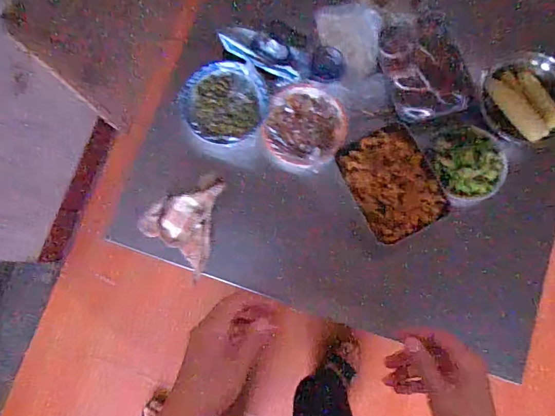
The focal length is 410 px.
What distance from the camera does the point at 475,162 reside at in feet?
3.07

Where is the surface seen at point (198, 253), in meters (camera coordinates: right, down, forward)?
(-0.179, 0.105, 0.935)

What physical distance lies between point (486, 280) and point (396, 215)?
22.9 centimetres

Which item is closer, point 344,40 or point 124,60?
point 124,60

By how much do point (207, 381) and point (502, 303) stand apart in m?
0.68

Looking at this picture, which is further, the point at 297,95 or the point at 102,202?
the point at 297,95

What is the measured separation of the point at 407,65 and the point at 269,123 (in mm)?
360

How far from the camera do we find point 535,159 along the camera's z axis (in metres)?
0.93

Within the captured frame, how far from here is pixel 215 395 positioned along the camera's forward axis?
438mm

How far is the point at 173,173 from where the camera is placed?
0.93 m

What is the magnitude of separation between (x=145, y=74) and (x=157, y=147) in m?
0.17

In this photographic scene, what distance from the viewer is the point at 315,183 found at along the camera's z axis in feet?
3.14

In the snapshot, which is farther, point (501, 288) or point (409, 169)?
point (409, 169)

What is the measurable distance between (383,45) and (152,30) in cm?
53.3

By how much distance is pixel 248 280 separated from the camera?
96.1cm

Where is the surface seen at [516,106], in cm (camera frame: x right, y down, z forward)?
(55.1, -23.5, 94.6)

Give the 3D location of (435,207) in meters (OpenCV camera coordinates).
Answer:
(0.362, -0.001, 0.945)

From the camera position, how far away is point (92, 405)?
87.1cm

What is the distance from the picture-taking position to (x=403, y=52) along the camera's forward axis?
97.6 cm

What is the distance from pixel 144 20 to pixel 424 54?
64.8 centimetres

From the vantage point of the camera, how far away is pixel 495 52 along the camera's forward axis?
37.39 inches
